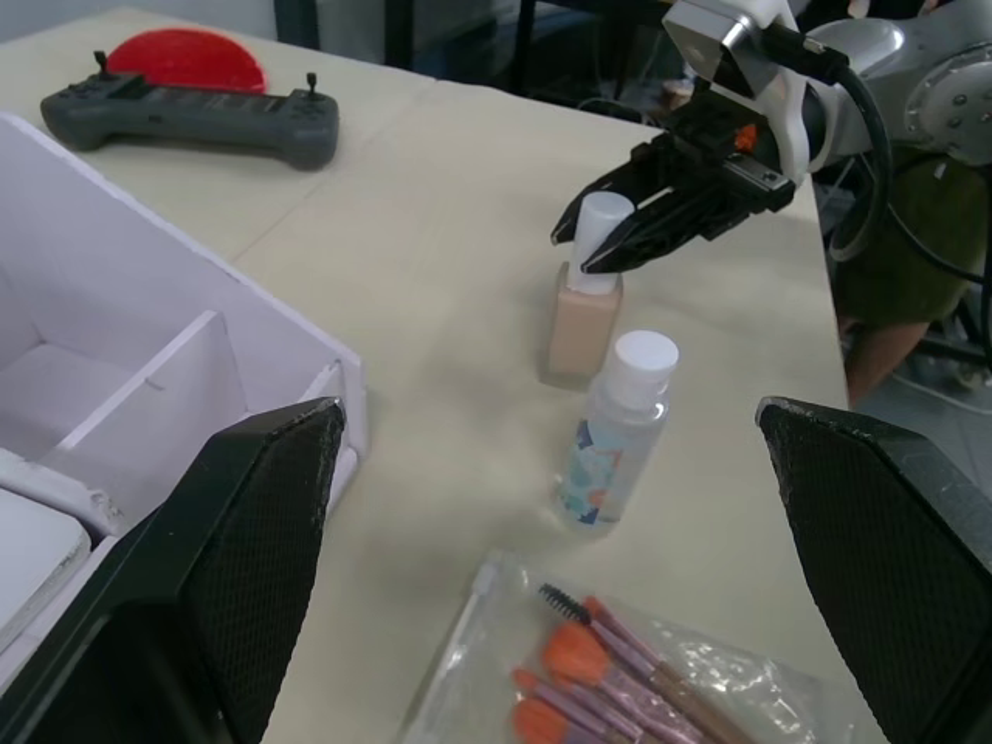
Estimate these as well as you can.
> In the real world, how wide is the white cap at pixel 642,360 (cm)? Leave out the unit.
2.3
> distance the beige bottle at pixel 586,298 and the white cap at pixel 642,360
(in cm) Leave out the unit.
9.4
